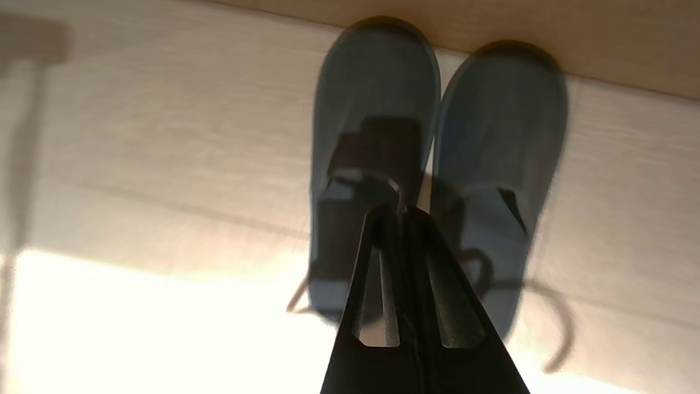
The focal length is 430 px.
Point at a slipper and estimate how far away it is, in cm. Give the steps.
Position in the image: (505, 100)
Opposite edges: (433, 168), (545, 199)
Apparent span = √((545 - 433)² + (199 - 168)²) = 116 px
Real span ≈ 9.9 cm
Depth = focal length · real span / apparent span = 430 · 9.9 / 116 = 36.7 cm
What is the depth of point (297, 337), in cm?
39.3
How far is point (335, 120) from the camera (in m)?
0.362
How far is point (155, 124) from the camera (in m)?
0.400
